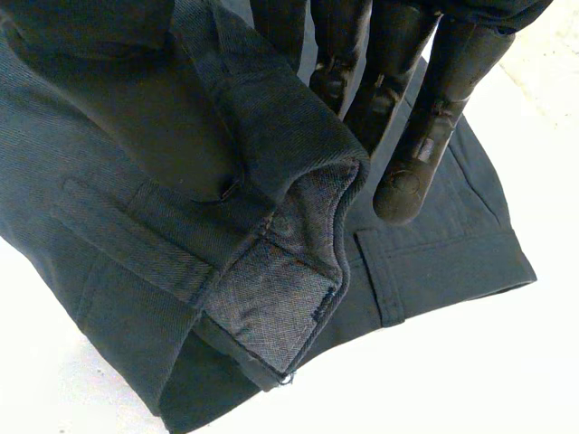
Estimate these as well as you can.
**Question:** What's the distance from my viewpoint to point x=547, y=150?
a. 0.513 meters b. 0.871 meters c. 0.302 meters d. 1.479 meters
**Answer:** a. 0.513 meters

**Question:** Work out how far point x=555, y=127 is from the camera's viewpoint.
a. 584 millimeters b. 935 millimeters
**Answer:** a. 584 millimeters

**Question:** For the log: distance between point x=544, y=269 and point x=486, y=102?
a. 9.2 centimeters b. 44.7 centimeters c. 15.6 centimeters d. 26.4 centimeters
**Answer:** d. 26.4 centimeters

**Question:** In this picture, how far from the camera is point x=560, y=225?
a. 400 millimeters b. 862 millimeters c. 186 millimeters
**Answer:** a. 400 millimeters

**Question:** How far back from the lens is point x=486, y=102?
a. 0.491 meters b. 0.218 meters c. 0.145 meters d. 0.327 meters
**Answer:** a. 0.491 meters

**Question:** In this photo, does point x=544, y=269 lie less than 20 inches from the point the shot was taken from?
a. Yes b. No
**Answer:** a. Yes

